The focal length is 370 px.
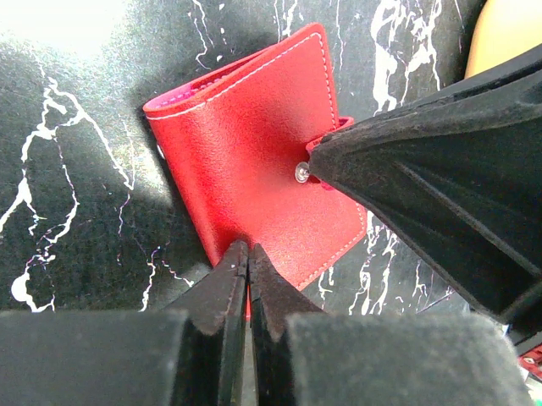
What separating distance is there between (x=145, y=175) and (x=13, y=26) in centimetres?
5.6

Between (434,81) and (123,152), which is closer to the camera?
(123,152)

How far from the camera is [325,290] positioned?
213mm

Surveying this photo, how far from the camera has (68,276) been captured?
0.121 metres

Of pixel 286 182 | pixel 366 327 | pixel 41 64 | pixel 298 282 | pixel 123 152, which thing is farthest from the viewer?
pixel 298 282

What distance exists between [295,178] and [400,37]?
0.099m

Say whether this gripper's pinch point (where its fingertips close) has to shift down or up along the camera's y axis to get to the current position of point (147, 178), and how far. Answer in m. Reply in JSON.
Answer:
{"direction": "up", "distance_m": 0.028}

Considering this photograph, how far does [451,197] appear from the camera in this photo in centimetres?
10.4

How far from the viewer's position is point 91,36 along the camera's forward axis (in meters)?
0.105

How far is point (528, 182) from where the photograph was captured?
92 millimetres

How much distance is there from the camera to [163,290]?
146mm

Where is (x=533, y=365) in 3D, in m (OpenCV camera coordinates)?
(0.069, 0.043, 0.098)

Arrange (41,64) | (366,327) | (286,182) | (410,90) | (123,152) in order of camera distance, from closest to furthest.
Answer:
1. (366,327)
2. (41,64)
3. (123,152)
4. (286,182)
5. (410,90)

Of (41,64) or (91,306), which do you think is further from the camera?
(91,306)

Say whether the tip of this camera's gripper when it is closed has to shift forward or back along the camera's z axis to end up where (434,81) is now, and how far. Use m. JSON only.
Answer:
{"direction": "forward", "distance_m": 0.067}

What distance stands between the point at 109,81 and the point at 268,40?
2.46 inches

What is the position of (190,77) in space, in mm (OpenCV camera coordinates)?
(-28, -44, 127)

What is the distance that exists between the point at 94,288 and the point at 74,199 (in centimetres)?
3.5

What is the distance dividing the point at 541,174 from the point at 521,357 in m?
0.048

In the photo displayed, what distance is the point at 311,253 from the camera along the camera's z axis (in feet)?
0.563

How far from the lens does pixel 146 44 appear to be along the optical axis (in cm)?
11.5

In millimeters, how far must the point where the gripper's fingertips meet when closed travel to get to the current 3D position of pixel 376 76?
109

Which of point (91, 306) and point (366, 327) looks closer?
point (366, 327)

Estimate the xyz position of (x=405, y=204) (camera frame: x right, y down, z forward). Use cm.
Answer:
(4.4, 0.0, 12.2)

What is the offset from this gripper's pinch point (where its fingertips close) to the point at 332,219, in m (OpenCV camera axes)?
(0.038, -0.011, 0.023)

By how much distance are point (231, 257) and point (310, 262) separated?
0.060 meters

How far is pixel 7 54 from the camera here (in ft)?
0.308
